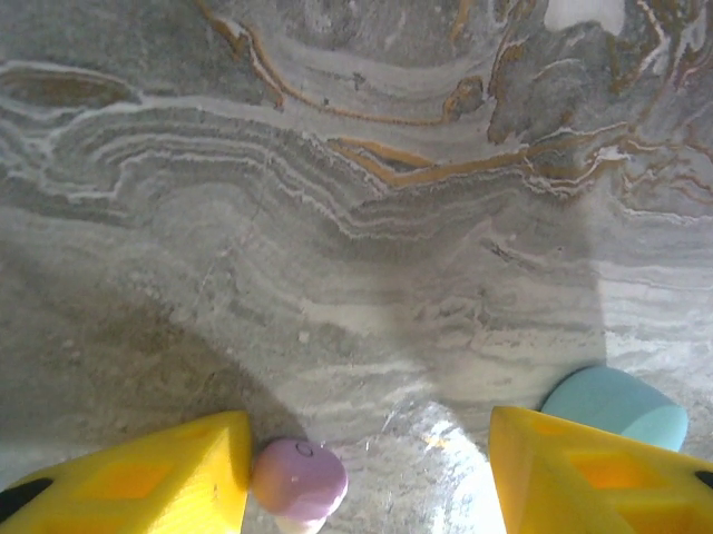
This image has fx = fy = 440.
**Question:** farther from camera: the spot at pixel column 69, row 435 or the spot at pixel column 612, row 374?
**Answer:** The spot at pixel column 612, row 374.

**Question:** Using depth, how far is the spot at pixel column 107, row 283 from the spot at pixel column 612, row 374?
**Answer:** 0.133 m.

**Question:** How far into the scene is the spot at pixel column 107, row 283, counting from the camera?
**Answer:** 0.071 m.

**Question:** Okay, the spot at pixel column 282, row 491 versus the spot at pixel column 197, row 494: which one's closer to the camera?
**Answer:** The spot at pixel column 197, row 494.

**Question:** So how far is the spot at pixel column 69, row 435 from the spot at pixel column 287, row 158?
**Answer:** 0.064 m.

